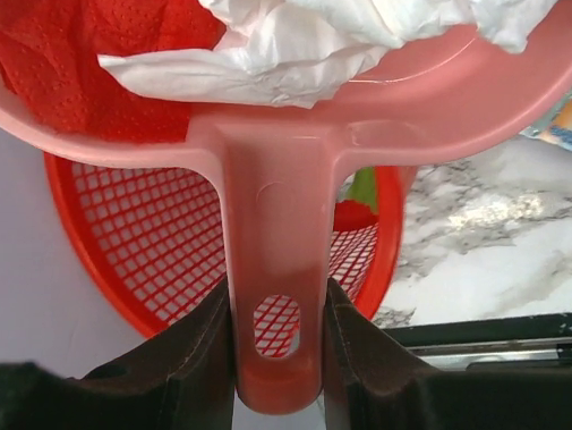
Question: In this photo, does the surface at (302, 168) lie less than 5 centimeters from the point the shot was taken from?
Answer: nope

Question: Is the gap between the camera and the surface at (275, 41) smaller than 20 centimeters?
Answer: yep

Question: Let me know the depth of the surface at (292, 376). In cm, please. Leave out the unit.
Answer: 12.5

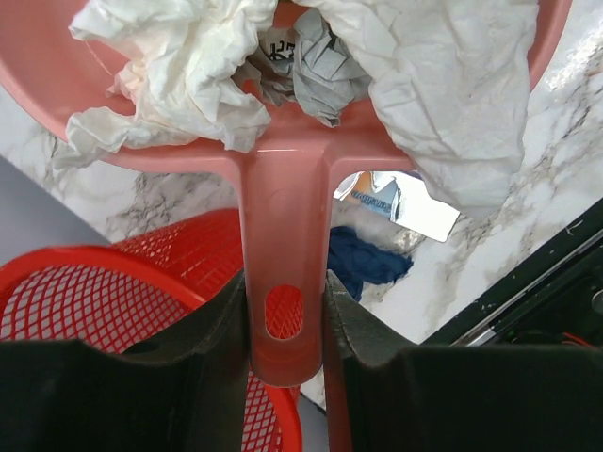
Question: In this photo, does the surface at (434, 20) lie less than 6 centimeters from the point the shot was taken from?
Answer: nope

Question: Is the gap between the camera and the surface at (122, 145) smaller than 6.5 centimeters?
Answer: nope

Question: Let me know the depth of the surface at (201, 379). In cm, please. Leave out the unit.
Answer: 6.4

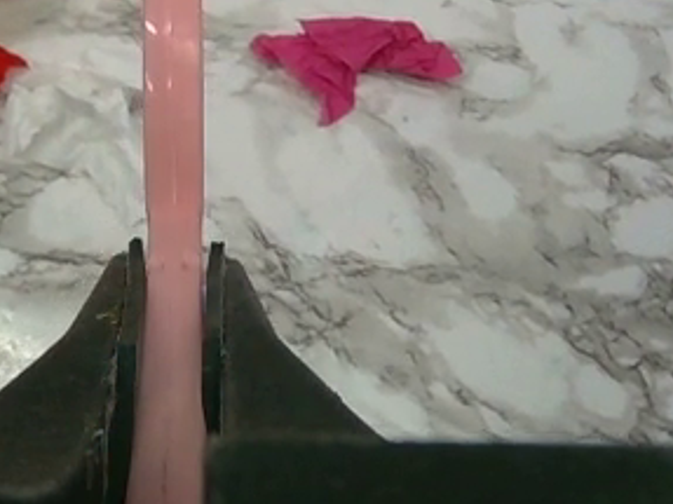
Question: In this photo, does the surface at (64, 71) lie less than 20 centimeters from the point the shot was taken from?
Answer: nope

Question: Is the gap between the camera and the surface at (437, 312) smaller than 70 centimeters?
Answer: yep

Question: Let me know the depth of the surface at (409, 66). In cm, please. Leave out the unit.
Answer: 54.4

